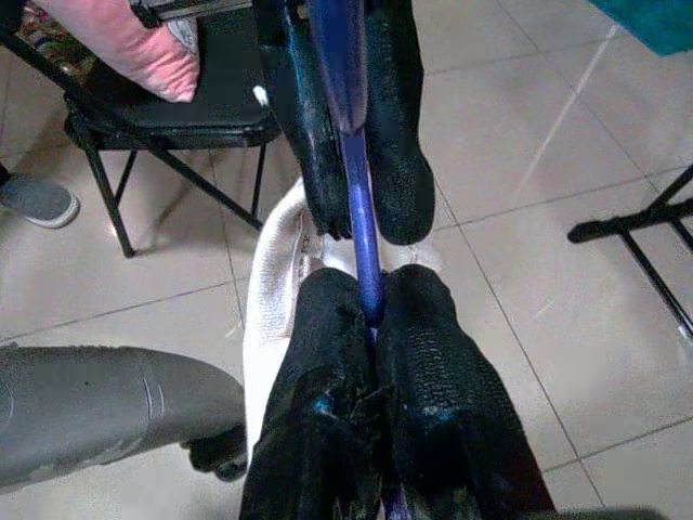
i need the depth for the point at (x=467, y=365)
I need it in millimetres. roughly 64 mm
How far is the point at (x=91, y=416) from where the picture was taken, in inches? roughly 12.3 in
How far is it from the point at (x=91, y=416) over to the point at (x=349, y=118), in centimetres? roughly 33.5 cm
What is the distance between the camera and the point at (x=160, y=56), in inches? roughly 27.8 in
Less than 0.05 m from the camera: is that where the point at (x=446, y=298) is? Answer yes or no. no
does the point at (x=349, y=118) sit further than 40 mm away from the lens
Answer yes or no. yes
